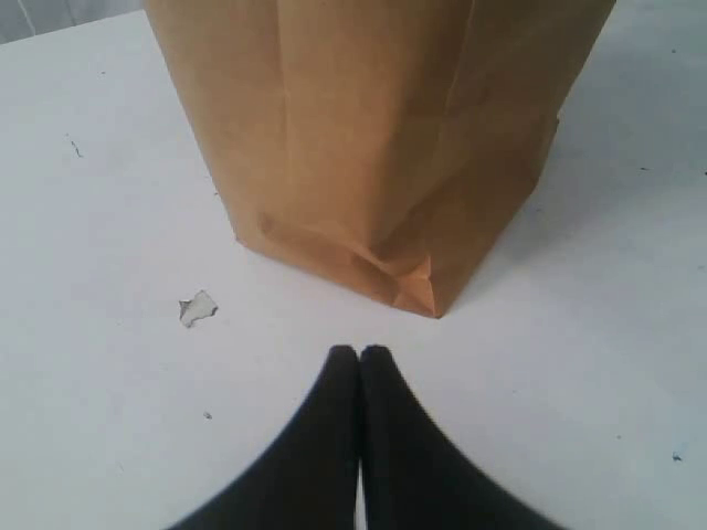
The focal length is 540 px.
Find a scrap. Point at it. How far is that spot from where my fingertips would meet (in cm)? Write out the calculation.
Where the fingertips would meet: at (359, 385), depth ~ 12.0 cm
Scrap: at (197, 310), depth ~ 27.2 cm
Ahead = object depth - fingertip depth = 27.2 - 12.0 = 15.2 cm
Right of the fingertips ~ -7.9 cm
Down from the fingertips ~ 0.3 cm
Total distance = sqrt(ahead**2 + right**2 + down**2) = sqrt(15.2**2 + (-7.9)**2 + 0.3**2) = 17.1 cm
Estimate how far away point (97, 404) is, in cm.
23.4
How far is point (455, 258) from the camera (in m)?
0.27
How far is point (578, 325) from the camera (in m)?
0.25
